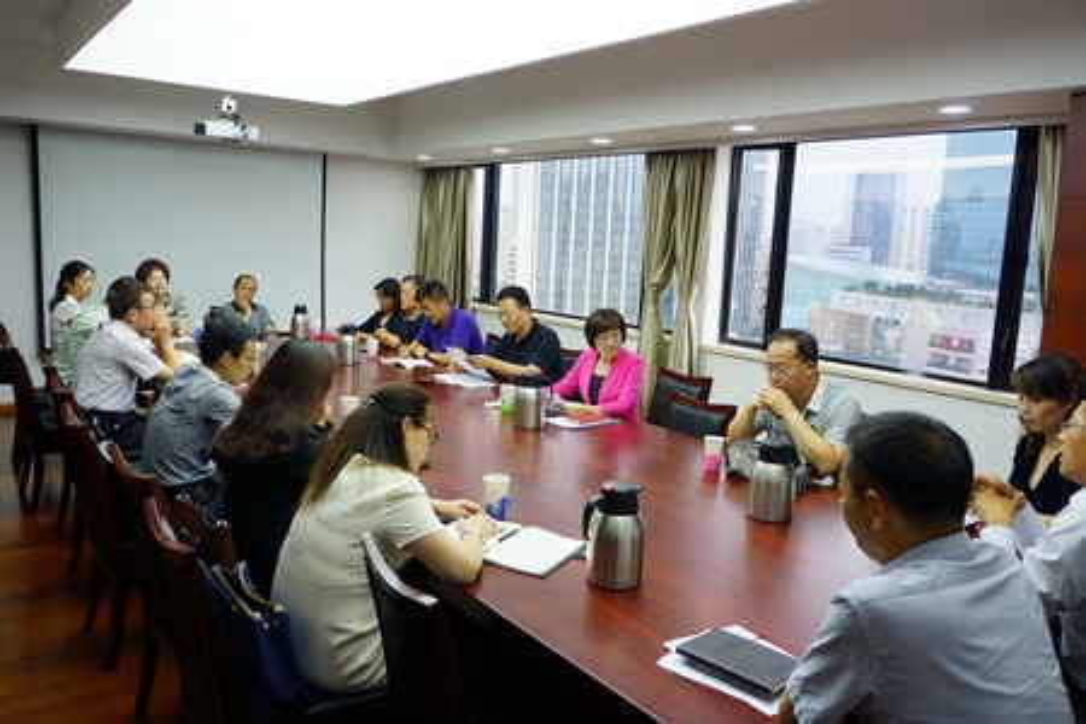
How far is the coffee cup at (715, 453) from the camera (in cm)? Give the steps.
Edge pixels: (714, 435), (714, 473)
Actual span ≈ 14.1 cm
Span in pixels = 473 - 435 = 38 px
Focal length ≈ 810 px
Depth = focal length * actual span / span in pixels = 810 * 14.1 / 38 = 300.6 cm
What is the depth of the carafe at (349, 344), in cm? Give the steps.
Edge pixels: (348, 323), (348, 365)
Actual span ≈ 26.3 cm
Span in pixels = 365 - 323 = 42 px
Depth = focal length * actual span / span in pixels = 810 * 26.3 / 42 = 507.2 cm
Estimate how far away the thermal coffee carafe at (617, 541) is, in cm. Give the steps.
Edge pixels: (612, 480), (612, 590)
Actual span ≈ 27.6 cm
Span in pixels = 590 - 480 = 110 px
Depth = focal length * actual span / span in pixels = 810 * 27.6 / 110 = 203.2 cm
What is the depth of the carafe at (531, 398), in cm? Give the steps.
Edge pixels: (533, 374), (527, 430)
Actual span ≈ 25.4 cm
Span in pixels = sqrt((533 - 527)^2 + (430 - 374)^2) = 56 px
Depth = focal length * actual span / span in pixels = 810 * 25.4 / 56 = 367.4 cm
